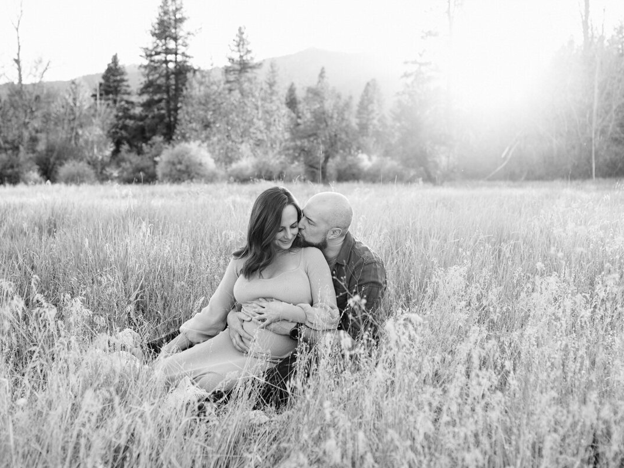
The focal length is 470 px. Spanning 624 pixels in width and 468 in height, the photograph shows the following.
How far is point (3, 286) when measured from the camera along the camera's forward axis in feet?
9.09

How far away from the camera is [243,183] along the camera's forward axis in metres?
19.9

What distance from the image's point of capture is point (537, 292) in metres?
2.69

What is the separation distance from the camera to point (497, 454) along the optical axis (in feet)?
6.33

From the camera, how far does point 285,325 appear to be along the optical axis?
10.3 feet

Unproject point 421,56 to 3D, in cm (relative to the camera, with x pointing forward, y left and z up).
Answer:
(2862, -665, 1077)

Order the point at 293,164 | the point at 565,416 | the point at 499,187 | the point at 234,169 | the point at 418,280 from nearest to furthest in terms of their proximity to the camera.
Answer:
the point at 565,416, the point at 418,280, the point at 499,187, the point at 234,169, the point at 293,164

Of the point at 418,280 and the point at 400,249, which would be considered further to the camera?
the point at 400,249

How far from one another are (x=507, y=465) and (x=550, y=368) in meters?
0.68

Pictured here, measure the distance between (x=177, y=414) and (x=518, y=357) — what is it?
2.03 metres

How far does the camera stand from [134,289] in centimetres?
422

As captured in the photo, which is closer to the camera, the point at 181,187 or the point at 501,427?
the point at 501,427

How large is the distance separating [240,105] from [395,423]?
33.2 metres

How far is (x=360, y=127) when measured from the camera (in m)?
45.0

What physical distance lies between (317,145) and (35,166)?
15.8 metres

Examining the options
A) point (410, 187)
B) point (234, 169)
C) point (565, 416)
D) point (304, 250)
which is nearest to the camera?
point (565, 416)

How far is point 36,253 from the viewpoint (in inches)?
180

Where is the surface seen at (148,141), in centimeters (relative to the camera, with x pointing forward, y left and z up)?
(3939, 1377, 784)

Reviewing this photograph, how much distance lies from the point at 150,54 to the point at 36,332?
142 feet

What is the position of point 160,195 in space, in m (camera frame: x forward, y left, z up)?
(11.71, 3.80, 0.96)

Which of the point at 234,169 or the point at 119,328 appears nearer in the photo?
the point at 119,328

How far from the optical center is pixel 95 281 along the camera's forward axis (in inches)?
163

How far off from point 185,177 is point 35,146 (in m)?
11.3
